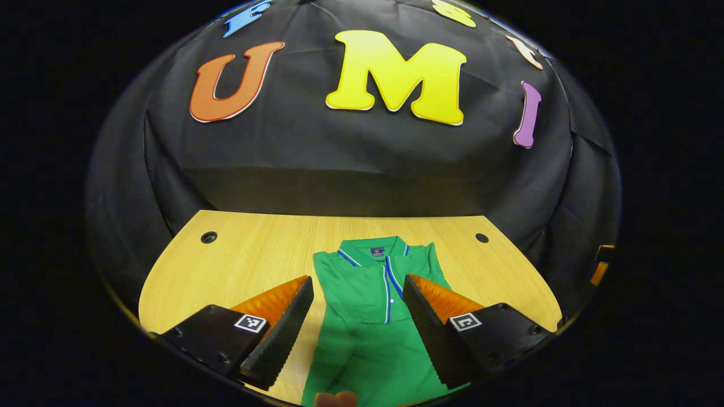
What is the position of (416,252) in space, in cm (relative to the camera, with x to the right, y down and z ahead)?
(14.2, 13.5, 42.3)

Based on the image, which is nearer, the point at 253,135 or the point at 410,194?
the point at 253,135

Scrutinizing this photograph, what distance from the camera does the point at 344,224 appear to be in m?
0.506

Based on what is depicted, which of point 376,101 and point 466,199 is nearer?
point 376,101

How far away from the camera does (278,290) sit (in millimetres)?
106

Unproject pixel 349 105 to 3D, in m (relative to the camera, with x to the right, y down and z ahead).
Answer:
(-0.023, -0.254, 0.349)

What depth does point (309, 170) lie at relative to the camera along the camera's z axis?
1.369ft

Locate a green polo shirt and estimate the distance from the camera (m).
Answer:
(370, 316), 0.264 m

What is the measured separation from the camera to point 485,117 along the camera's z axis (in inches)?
13.62

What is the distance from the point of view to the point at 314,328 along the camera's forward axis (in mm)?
235

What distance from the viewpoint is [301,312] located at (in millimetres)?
103

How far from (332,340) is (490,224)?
663 millimetres

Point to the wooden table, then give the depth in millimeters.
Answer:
(249, 260), 339 millimeters

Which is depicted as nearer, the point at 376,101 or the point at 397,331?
the point at 397,331

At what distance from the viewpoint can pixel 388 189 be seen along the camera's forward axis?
1.564 ft

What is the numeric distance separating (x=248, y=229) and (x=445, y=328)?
1.659ft

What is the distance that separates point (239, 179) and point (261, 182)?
6.8 cm

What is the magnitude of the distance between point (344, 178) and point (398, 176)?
0.138 m

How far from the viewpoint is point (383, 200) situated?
1.647ft
